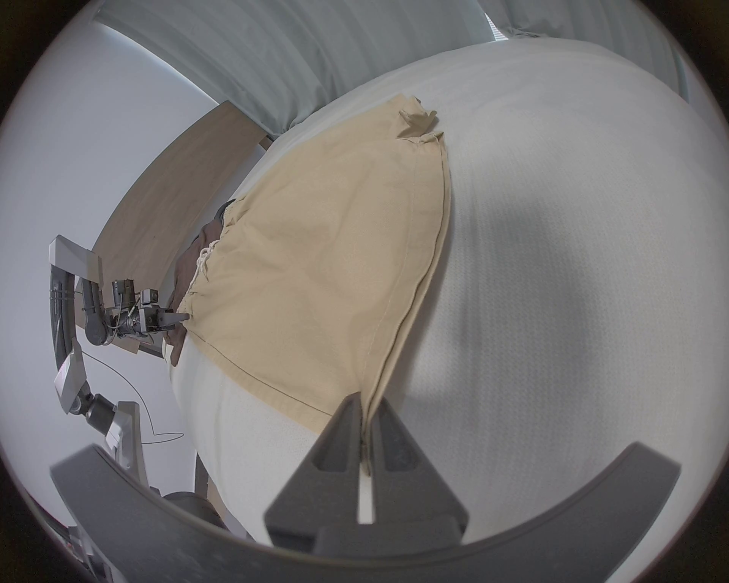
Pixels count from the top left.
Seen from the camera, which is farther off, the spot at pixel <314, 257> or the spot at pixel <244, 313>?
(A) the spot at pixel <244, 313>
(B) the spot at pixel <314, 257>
(A)
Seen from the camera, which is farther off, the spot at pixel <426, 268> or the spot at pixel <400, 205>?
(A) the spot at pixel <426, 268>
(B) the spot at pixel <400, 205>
(B)
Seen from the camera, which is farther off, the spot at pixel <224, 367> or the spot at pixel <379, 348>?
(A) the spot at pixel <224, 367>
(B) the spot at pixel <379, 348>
(A)
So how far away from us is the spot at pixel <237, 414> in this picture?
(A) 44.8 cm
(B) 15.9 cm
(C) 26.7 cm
(B)
